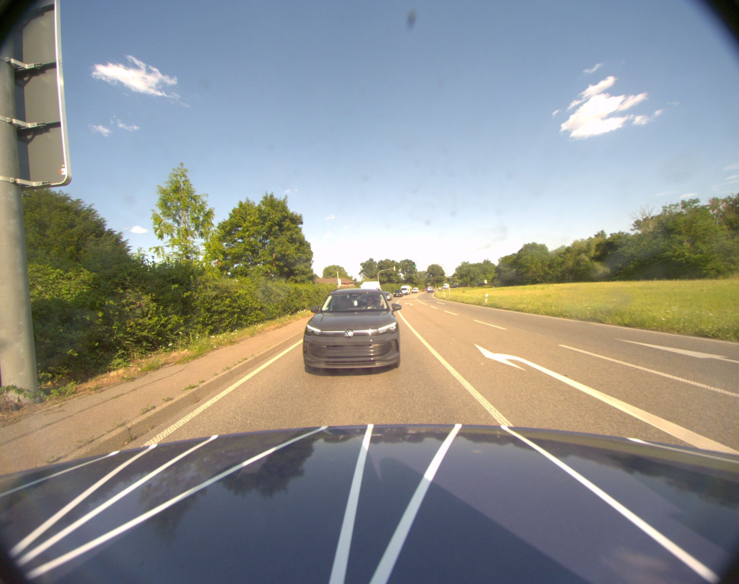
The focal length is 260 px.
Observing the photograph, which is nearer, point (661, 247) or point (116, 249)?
point (116, 249)

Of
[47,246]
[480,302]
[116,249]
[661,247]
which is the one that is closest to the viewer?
[47,246]

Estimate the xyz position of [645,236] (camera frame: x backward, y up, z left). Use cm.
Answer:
(-5511, 1231, -5834)

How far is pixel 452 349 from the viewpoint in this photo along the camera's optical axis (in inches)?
281

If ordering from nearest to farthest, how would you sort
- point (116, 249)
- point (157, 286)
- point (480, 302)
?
point (157, 286)
point (116, 249)
point (480, 302)

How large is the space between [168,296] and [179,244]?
771 cm

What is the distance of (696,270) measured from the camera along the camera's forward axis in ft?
139

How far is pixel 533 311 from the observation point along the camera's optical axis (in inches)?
587

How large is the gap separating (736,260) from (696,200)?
11.3 m

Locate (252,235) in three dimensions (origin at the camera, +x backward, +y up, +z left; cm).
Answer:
(-2129, 489, 973)

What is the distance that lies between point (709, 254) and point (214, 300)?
65.9 metres

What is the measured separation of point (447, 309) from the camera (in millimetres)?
20496

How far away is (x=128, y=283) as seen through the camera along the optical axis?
5.88m

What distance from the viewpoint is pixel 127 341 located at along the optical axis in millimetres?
5550

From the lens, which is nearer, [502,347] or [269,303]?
[502,347]

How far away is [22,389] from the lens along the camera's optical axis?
347 cm

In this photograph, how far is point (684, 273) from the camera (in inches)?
1667

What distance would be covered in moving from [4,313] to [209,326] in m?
4.70

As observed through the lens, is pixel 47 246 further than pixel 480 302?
No

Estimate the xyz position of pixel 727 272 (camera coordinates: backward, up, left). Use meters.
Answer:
(-36.77, 3.21, -50.50)

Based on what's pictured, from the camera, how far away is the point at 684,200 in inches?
1694

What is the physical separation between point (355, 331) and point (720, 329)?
9.93 m

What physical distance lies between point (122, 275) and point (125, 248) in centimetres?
1125
